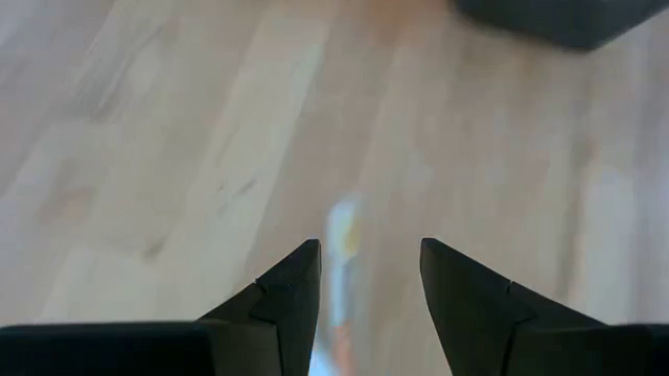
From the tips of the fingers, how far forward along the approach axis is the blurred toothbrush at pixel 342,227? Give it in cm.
Around 8.7 cm forward.
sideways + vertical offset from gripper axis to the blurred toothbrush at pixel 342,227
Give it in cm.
The gripper should go 0.7 cm left and 3.4 cm down.
